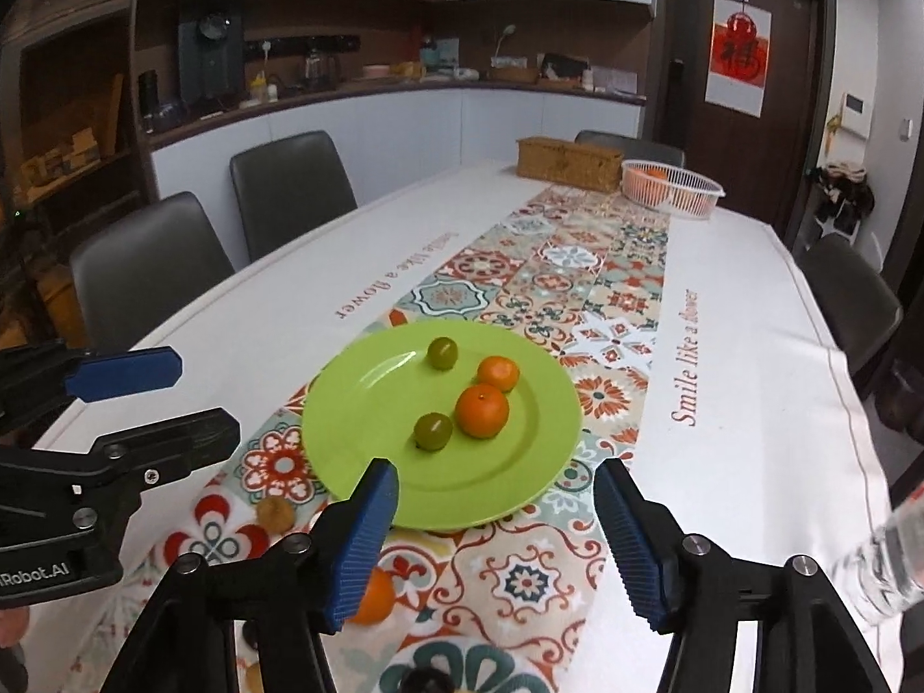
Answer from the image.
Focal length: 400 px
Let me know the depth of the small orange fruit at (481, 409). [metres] 0.287 m
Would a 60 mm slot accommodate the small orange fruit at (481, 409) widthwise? Yes
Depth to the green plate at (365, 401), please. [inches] 12.8 in
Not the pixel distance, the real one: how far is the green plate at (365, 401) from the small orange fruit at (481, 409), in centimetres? 10.6 cm
